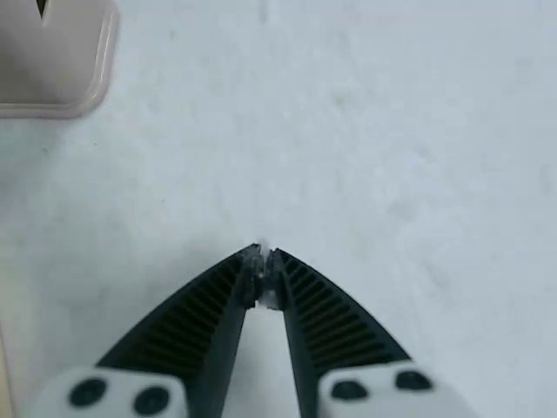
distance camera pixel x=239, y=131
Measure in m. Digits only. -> 0.185
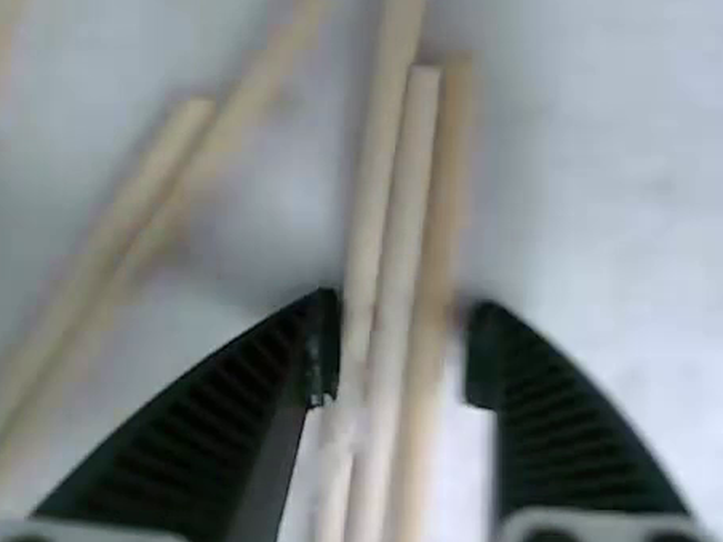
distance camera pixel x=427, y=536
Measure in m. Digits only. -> 0.161
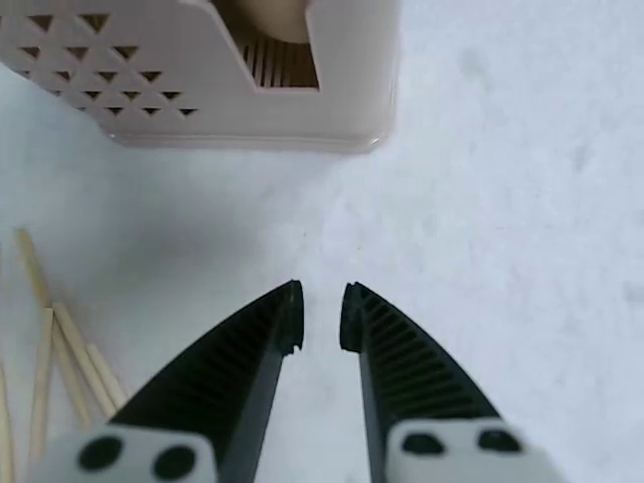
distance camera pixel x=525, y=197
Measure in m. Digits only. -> 0.202
